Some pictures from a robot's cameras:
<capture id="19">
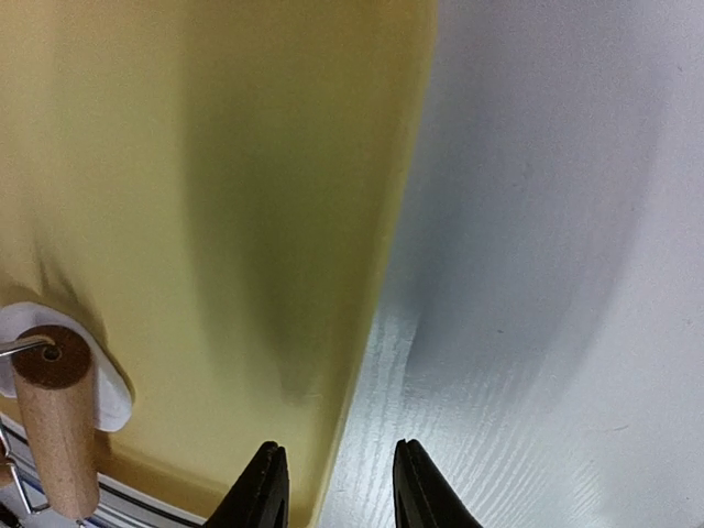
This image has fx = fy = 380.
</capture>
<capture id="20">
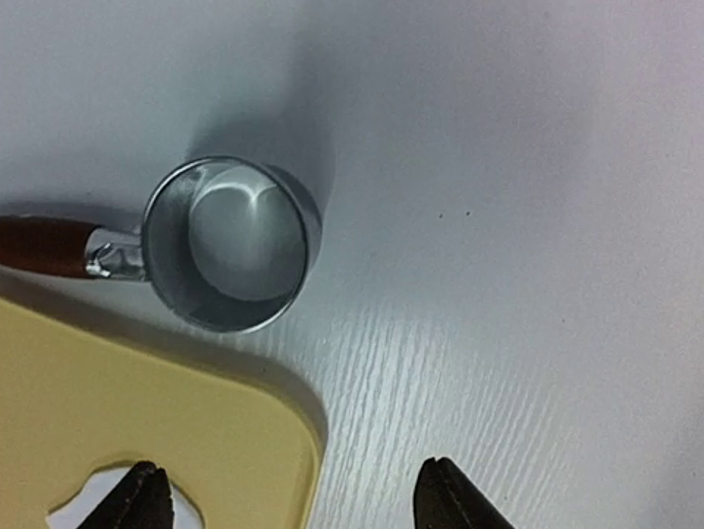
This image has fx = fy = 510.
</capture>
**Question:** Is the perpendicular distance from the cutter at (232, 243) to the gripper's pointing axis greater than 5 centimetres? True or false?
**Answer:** False

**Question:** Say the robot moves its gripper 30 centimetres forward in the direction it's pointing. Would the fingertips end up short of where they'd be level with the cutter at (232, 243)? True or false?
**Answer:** False

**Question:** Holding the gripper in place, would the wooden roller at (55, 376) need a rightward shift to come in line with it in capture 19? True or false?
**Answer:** True

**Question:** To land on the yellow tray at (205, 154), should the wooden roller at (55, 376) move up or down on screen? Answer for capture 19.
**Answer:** Up

